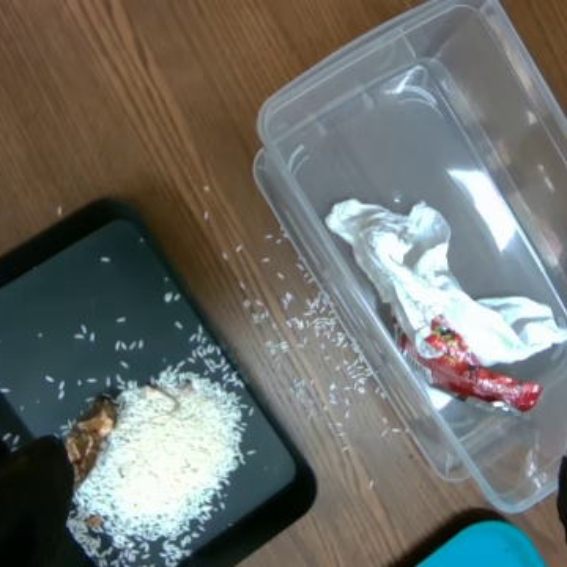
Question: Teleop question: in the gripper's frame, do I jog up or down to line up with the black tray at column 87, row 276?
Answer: Down.

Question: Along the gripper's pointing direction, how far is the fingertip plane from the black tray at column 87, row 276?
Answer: 27.4 cm.

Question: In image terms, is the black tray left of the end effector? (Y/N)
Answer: Y

